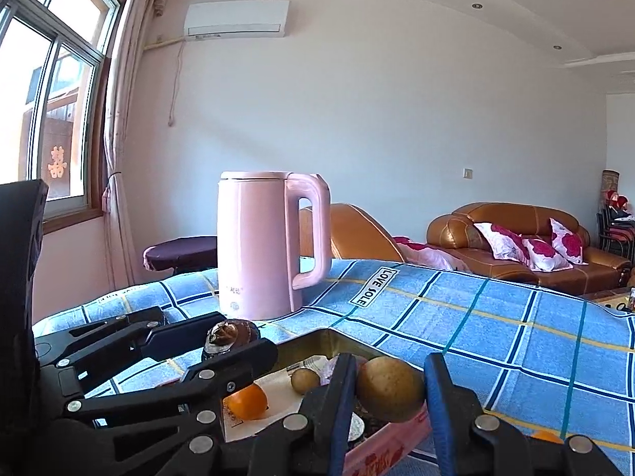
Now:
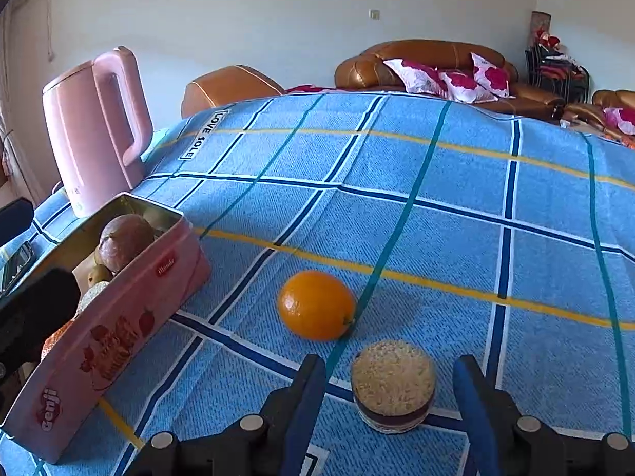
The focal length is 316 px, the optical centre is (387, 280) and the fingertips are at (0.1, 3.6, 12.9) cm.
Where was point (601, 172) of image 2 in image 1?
out of view
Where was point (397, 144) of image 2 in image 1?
[554, 337]
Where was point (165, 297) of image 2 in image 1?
[413, 438]
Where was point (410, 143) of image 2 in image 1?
[563, 337]
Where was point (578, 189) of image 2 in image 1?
out of view
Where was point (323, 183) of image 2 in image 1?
[506, 363]
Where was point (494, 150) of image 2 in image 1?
[618, 345]
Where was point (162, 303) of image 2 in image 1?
[411, 442]
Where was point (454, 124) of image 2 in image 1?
[591, 323]
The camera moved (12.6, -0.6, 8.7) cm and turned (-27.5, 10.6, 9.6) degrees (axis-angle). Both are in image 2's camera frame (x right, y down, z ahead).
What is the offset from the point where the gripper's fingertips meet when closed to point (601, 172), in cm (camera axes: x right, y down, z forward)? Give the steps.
Match in image 1: out of view, so can't triangulate
Depth by eye ~ 23.4 cm
Right of the camera ~ 20.2 cm
Down from the camera ~ -10.2 cm
From the fingertips = (right, down, depth) - fingertips = (20.2, -10.2, 23.4) - (0.1, 3.6, 12.9) = (20.1, -13.8, 10.5) cm
Between the fingers? no
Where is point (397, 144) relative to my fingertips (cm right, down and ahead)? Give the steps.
Match in image 1: (554, 337)
Lens distortion: too large to triangulate
Depth by eye ~ 27.8 cm
Right of the camera ~ 1.0 cm
Down from the camera ~ -12.8 cm
From the fingertips = (right, down, depth) - fingertips = (1.0, -12.8, 27.8) - (0.1, 3.6, 12.9) = (0.9, -16.4, 14.9) cm
Between the fingers? no
